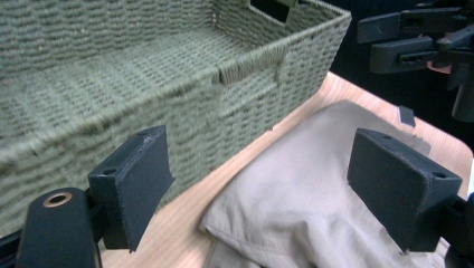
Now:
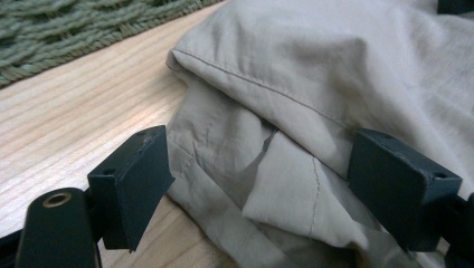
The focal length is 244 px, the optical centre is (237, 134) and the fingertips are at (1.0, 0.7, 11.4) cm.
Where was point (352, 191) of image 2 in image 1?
out of view
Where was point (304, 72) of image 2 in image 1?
[280, 236]
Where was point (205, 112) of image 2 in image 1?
[227, 260]
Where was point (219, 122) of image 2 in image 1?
[236, 264]
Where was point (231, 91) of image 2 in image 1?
[242, 252]
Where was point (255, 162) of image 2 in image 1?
out of view
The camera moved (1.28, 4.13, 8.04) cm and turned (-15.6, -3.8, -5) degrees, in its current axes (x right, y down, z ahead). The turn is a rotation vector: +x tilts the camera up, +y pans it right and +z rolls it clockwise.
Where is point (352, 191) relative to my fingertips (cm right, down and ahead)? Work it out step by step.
Same point in image 1: out of view, so can't triangulate
Depth by eye ≈ 8.6 cm
Right of the camera = (x − centre x) × depth ÷ focal length = (352 − 237) × 8.6 ÷ 244 = 4.1 cm
Down from the camera = (y − centre y) × depth ÷ focal length = (191 − 134) × 8.6 ÷ 244 = 2.0 cm
From the fingertips = (right, down, depth) − fingertips = (4.1, 2.0, 8.6) − (1.0, 0.7, 11.4) = (3.1, 1.3, -2.8) cm
Would the fingertips close on that exact spot? maybe
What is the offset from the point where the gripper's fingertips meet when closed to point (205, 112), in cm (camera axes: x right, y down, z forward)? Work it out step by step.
Same point in image 1: (227, 260)
Lens distortion: small
With the camera's turn undone = (227, 260) rotated by (15.6, 3.8, 5) degrees = (236, 184)
Parallax in y = 184 − 112 = 72 px
Pixels from centre = 184 − 134 = 50 px
Depth = (focal length × move down − pixels from centre × move ahead) ÷ parallax = (244 × 4.13 − 50 × 8.04) ÷ 72 = (1007.72 − 402) ÷ 72 = 605.72 ÷ 72 = 8.4 cm
Right of the camera = (x − centre x) × depth ÷ focal length = (205 − 237) × 8.4 ÷ 244 = -1.1 cm
Down from the camera = (y − centre y) × depth ÷ focal length = (112 − 134) × 8.4 ÷ 244 = -0.8 cm
From the fingertips = (right, down, depth) − fingertips = (-1.1, -0.8, 8.4) − (1.0, 0.7, 11.4) = (-2.1, -1.5, -3.0) cm
Would the fingertips close on that exact spot? no
